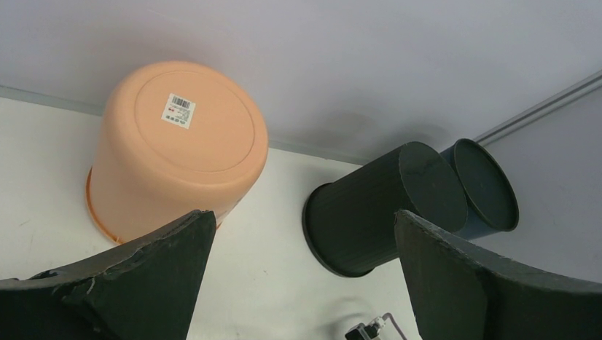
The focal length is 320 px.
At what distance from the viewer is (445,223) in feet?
1.752

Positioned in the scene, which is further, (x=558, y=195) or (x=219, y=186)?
(x=558, y=195)

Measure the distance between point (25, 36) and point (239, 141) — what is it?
36.4 cm

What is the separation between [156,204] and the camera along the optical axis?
1.216ft

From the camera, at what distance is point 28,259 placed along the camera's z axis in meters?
0.446

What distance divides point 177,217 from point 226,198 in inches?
2.55

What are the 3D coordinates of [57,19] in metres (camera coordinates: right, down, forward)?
(-0.345, -0.215, 0.457)

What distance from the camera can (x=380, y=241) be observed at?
584 millimetres

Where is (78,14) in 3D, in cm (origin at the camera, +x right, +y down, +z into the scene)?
(-31.6, -22.1, 45.6)

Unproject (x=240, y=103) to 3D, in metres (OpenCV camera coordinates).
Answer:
(-0.085, -0.091, 0.445)

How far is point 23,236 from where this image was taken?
1.494 ft

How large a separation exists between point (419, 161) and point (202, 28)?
435 millimetres

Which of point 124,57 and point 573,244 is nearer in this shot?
point 124,57

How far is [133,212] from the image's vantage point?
402 mm

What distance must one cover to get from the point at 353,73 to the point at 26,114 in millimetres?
587

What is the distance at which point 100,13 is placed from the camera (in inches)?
18.06

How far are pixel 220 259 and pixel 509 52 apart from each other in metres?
0.718

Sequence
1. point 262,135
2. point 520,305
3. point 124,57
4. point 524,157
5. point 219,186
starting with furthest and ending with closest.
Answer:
point 524,157, point 124,57, point 262,135, point 219,186, point 520,305

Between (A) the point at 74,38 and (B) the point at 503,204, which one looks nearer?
(A) the point at 74,38

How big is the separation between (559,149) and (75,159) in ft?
3.541

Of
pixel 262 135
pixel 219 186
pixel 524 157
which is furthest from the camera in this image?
pixel 524 157

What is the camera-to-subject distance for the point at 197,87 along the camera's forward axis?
421 millimetres

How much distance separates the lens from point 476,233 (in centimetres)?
69.2
